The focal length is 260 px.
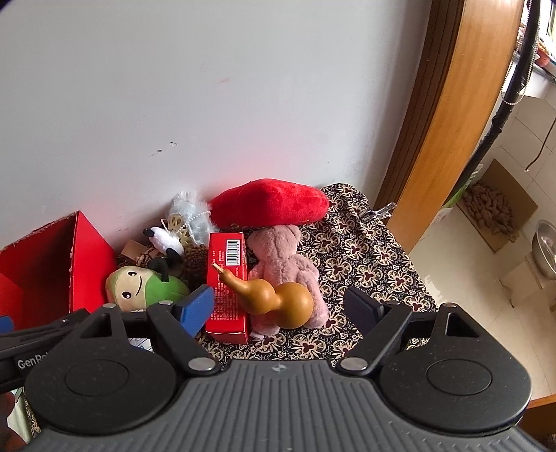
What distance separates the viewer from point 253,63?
0.279 m

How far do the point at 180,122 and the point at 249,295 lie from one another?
233 millimetres

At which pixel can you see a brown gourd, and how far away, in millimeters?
[274, 296], 280 millimeters

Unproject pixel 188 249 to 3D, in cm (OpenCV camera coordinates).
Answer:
(-13.3, 3.3, 36.2)

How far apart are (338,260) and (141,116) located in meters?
0.358

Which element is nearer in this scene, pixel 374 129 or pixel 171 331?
pixel 171 331

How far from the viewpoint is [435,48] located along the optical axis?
0.305 m

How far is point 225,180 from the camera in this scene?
41.2 centimetres

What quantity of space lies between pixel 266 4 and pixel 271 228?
0.306 m

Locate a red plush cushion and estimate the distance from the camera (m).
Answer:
(271, 205), 0.346 m

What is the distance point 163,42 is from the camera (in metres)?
0.213

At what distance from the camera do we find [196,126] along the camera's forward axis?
31.8 centimetres

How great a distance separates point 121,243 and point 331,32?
0.479 metres

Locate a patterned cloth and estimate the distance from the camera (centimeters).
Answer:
[361, 264], 41.0 centimeters

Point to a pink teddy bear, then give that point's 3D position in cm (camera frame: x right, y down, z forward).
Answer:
[285,264], at (0.8, 5.2, 36.1)

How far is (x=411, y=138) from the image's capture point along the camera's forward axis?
0.467 meters

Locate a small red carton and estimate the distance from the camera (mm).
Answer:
(227,310), 282 mm

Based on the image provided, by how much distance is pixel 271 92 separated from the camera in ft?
1.063

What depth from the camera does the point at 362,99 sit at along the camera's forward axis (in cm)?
39.0

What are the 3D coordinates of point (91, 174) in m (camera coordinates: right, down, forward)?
(-0.264, -0.073, 0.289)

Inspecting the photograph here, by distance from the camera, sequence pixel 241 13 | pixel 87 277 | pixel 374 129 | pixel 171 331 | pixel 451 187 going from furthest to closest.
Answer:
1. pixel 451 187
2. pixel 374 129
3. pixel 87 277
4. pixel 241 13
5. pixel 171 331

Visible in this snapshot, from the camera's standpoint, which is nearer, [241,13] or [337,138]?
[241,13]
